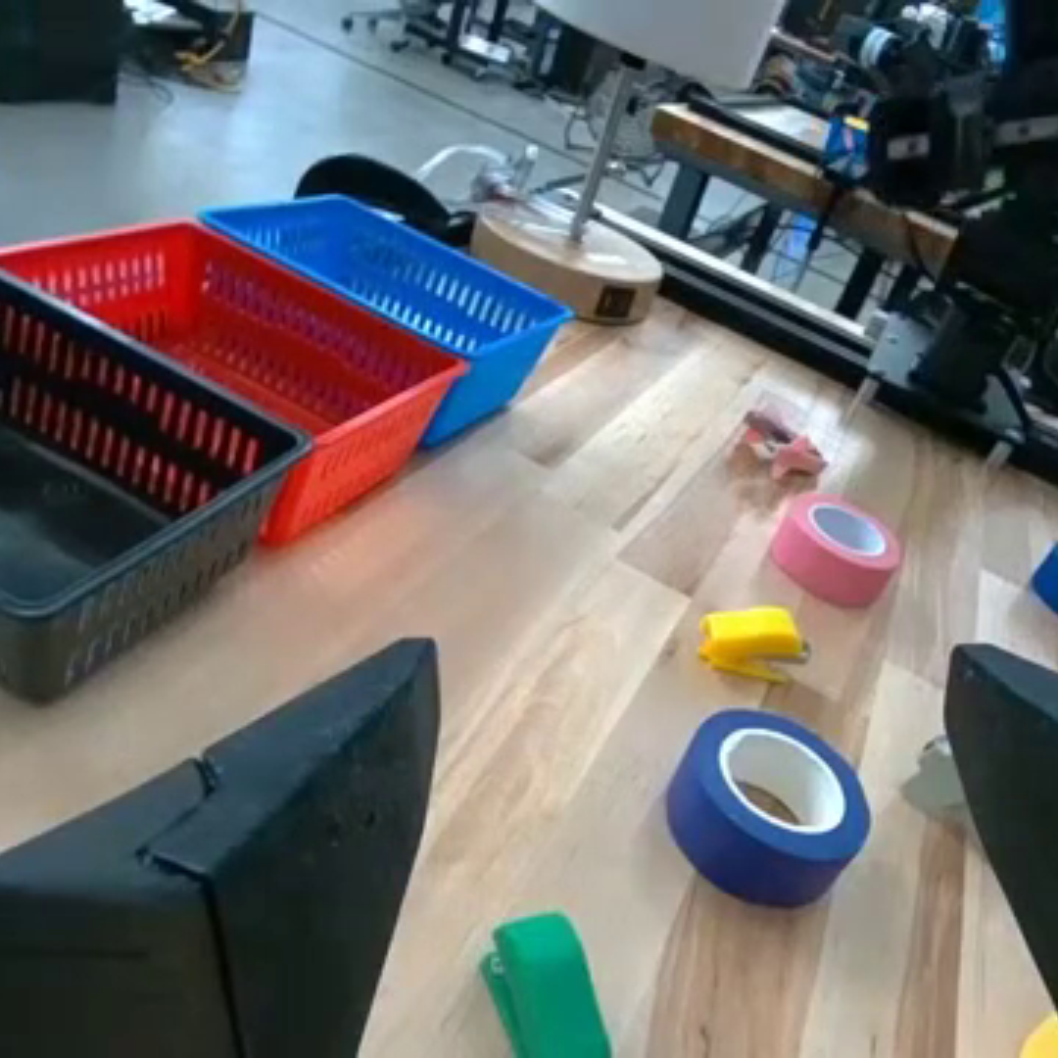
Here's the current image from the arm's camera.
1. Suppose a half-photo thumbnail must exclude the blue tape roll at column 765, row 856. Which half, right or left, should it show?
Left
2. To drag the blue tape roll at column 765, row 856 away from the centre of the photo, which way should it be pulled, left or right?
Right
